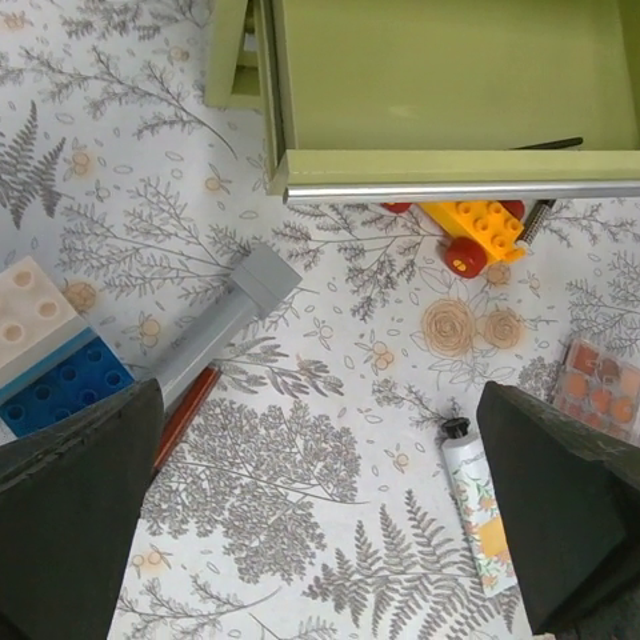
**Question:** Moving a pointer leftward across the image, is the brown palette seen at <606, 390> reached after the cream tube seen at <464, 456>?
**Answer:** No

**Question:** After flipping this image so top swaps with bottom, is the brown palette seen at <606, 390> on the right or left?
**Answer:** Right

